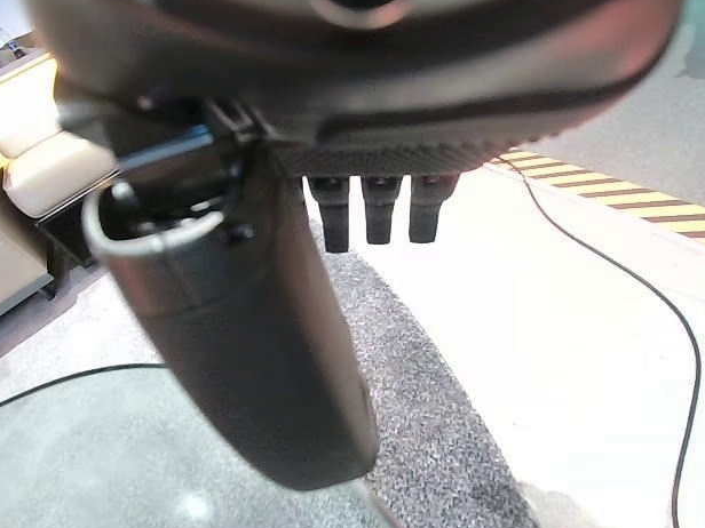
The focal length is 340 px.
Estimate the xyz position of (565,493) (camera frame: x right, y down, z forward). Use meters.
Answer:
(0.190, 0.205, 0.305)

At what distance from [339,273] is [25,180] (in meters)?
1.056

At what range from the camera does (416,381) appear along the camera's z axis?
1.418ft

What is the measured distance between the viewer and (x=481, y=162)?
0.068 m

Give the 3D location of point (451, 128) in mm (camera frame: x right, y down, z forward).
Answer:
(15, -21, 53)

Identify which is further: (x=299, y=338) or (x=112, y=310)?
(x=112, y=310)

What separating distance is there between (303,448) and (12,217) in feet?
4.693

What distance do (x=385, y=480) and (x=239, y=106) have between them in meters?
0.418

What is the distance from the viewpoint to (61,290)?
111.3 cm

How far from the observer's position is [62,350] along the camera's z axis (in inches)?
33.79

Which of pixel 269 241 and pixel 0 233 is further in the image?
pixel 0 233

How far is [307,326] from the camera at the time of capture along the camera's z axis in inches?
2.42

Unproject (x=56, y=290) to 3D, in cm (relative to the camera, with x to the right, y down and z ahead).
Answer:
(-97.6, 8.9, 111.8)

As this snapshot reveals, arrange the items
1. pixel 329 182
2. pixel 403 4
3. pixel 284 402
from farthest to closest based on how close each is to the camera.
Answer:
1. pixel 329 182
2. pixel 284 402
3. pixel 403 4

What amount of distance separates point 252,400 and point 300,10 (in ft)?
0.194

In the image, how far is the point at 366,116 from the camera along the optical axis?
50mm

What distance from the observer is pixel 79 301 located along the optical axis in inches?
40.31

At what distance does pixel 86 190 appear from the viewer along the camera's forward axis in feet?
3.640

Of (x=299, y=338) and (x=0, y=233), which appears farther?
(x=0, y=233)

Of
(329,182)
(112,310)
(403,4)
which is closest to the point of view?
(403,4)

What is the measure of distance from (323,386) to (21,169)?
143.2cm

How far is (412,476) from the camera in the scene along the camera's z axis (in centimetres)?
36.5

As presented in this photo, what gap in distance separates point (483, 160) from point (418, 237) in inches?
2.97
